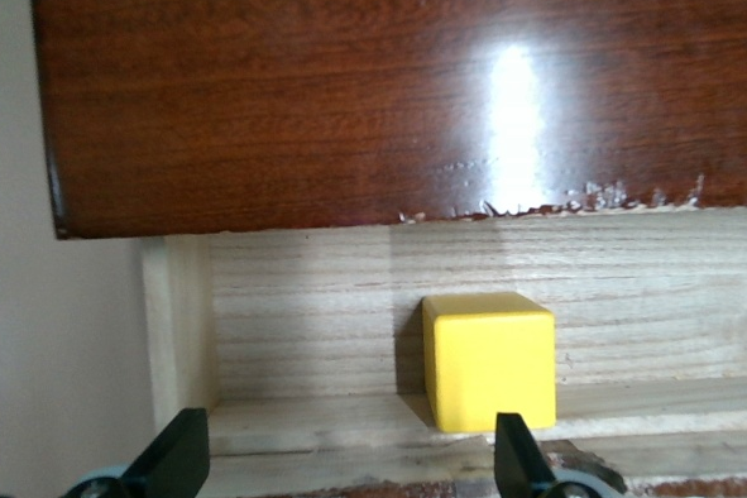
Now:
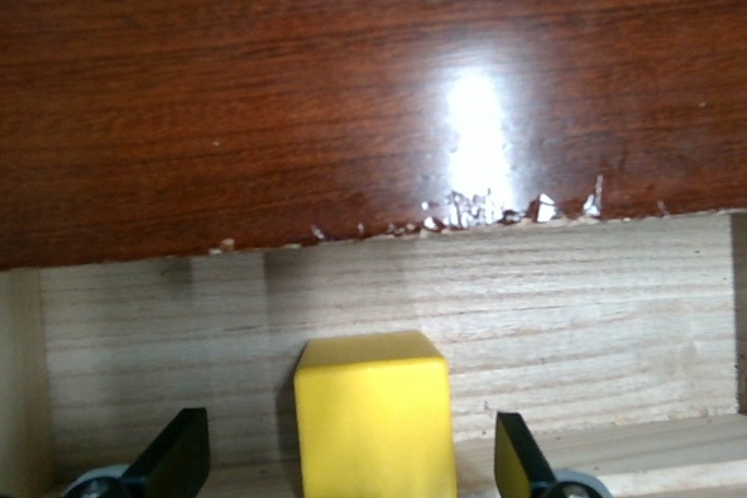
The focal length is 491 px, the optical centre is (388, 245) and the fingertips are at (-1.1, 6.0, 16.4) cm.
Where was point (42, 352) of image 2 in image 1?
[211, 297]
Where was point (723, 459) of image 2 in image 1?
out of view
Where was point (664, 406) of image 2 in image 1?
[719, 365]
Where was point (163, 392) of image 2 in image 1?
[304, 334]
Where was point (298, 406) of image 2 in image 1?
[437, 345]
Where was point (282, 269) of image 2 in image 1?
[404, 237]
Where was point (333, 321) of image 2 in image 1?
[444, 281]
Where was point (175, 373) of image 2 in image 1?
[314, 318]
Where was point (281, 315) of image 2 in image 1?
[401, 274]
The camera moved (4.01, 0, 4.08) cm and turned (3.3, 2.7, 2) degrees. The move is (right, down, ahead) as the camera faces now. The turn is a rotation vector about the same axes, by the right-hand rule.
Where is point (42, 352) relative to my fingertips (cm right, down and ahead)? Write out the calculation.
Match in image 1: (211, 297)
Lens distortion: small
Without the rotation = (211, 297) rotated by (-3.3, -2.7, -2) degrees = (185, 334)
Disparity in x = 185 - 42 = 143 px
Pixels from centre = 185 - 388 = -203 px
Depth = (focal length * move right - pixels from centre * move ahead) / disparity = (491 * 4.01 - (-203) * 4.08) / 143 = (1968.91 - (-828.24)) / 143 = 2797.15 / 143 = 19.6 cm
Right of the camera ~ -14.0 cm
Down from the camera ~ 4.3 cm
From the fingertips = (right, down, depth) - fingertips = (-14.0, 4.3, 19.6) - (-1.1, 6.0, 16.4) = (-12.9, -1.7, 3.2) cm
Between the fingers? no
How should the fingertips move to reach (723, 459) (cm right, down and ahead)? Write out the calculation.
Match in image 1: out of view, so can't triangulate
Depth by eye ~ 18.5 cm
Right of the camera ~ 12.8 cm
Down from the camera ~ 8.2 cm
From the fingertips = (right, down, depth) - fingertips = (12.8, 8.2, 18.5) - (-1.1, 6.0, 16.4) = (13.9, 2.2, 2.1) cm
Between the fingers? no
